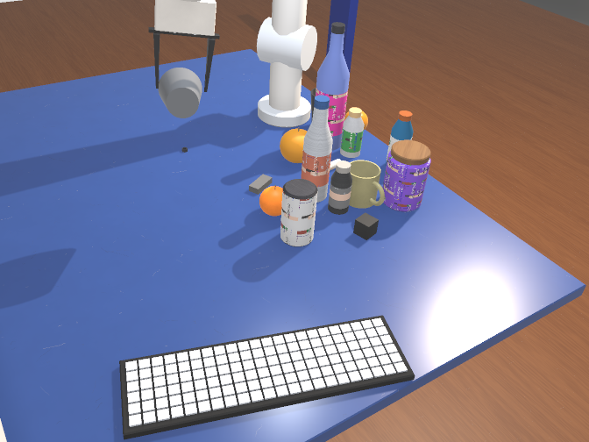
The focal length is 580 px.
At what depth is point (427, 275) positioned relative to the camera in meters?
1.098

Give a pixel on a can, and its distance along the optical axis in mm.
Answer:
[298, 212], 1088 mm

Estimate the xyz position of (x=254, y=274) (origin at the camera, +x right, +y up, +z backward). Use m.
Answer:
(-0.073, -0.098, -1.076)

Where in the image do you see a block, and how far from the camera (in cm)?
[365, 226], 115.7 cm

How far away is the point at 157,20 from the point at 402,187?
1.895 ft

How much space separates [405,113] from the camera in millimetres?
1321

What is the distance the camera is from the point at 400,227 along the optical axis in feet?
3.979

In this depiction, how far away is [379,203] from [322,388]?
479 mm

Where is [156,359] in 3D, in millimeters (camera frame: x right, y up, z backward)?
(-210, -210, -889)

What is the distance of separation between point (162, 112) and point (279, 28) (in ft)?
1.282

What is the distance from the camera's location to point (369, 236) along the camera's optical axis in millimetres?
1174

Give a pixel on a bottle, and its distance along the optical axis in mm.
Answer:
(352, 134), 1386 mm

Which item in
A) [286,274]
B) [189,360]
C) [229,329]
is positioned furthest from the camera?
[286,274]

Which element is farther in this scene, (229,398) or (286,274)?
(286,274)

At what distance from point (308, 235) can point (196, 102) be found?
0.327 metres

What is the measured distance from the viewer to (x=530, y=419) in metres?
1.932

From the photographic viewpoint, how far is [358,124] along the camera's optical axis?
137.7 centimetres

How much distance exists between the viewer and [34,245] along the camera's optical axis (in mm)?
1107

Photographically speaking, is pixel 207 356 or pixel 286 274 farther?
pixel 286 274

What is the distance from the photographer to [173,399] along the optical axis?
834mm
